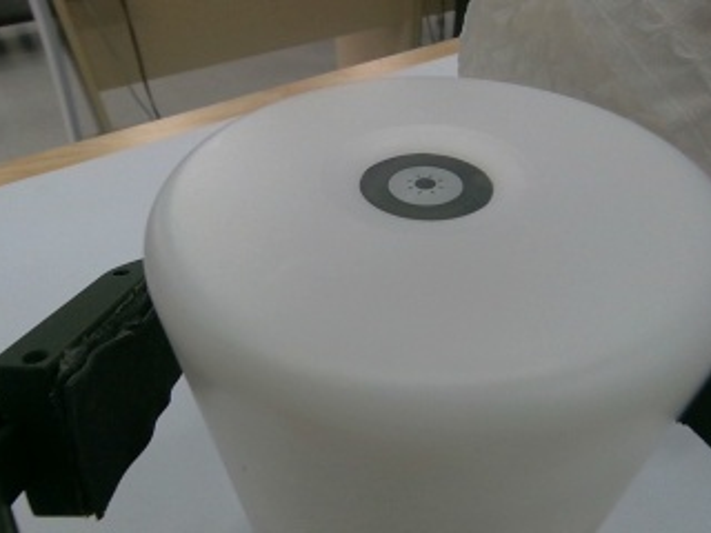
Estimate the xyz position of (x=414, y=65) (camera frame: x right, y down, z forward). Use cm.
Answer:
(5.7, -19.6, 46.9)

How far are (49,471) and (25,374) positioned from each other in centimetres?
1.6

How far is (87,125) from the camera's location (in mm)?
1527

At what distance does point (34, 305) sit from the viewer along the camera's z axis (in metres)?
0.23

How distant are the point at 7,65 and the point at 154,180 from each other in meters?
3.09

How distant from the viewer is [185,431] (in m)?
0.18

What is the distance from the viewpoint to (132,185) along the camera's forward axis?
1.017 ft

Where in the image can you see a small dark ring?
(425, 187)

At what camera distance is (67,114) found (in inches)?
57.98

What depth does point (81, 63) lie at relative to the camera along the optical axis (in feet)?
4.32

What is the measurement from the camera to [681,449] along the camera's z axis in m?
0.16

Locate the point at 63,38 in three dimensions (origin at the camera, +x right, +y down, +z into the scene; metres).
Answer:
(-0.819, -0.640, 1.341)

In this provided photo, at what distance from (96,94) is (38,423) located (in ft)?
5.26

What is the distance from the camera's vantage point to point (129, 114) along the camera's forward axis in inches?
60.23

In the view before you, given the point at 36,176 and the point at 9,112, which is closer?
the point at 36,176

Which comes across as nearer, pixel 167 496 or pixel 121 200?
pixel 167 496

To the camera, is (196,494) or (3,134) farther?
(3,134)

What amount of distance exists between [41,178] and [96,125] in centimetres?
137.3
